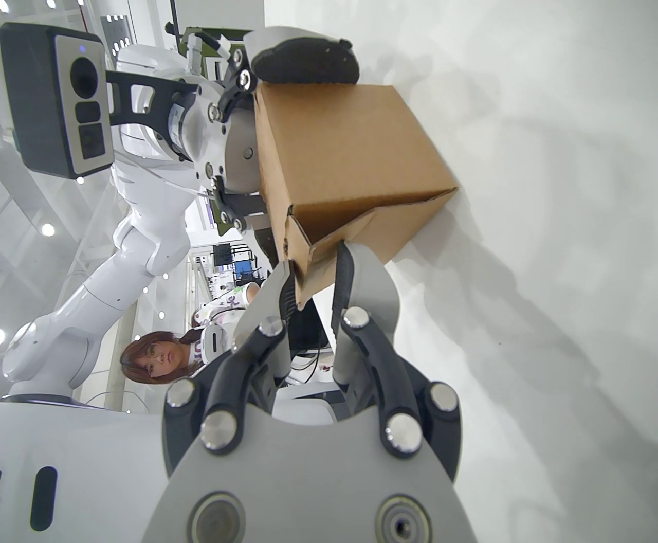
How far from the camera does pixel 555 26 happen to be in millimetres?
66

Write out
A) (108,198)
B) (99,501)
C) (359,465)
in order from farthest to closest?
(108,198) → (99,501) → (359,465)

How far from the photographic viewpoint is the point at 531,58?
76 mm

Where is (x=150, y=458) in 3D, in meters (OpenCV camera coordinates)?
(-0.256, 0.299, 0.333)

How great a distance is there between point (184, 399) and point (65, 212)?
6.288 m

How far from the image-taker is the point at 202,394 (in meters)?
0.067

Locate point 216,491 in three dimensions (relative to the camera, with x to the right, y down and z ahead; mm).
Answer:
(-21, 46, 45)

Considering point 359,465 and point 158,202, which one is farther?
point 158,202

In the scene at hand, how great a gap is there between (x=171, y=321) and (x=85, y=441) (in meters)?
5.860

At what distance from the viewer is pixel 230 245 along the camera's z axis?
19.205 ft

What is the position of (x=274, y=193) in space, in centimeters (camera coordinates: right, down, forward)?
(-2.5, -3.3, 12.4)

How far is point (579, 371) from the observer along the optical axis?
0.078 m

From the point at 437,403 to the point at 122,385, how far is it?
18.301 feet

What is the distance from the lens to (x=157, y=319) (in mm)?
5126

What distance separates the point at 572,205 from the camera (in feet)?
0.243

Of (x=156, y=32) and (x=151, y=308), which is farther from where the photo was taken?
(x=151, y=308)

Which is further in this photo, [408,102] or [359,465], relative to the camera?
[408,102]

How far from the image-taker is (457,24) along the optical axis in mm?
98

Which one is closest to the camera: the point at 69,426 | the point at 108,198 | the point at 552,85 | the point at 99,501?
the point at 552,85

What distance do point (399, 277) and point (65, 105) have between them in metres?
0.209

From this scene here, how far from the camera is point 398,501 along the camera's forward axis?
4.4 cm

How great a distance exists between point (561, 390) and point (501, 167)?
0.090m

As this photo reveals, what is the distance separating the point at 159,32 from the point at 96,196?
340.8cm
